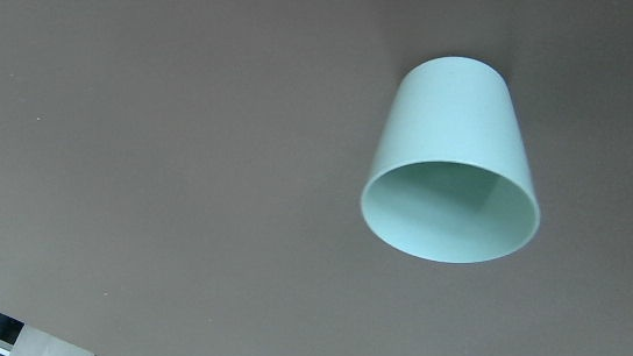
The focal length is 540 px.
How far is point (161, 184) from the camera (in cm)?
43.8
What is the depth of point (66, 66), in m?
0.365
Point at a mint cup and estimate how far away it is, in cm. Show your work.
Pixel: (448, 197)
Edge pixels: (415, 68), (463, 261)
Size in the image = sqrt((463 - 415)^2 + (261 - 68)^2) = 199 px
Actual size ≈ 9.9 cm
Distance = focal length * actual size / size in the image = 540 * 9.9 / 199 = 26.9 cm
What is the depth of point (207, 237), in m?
0.481
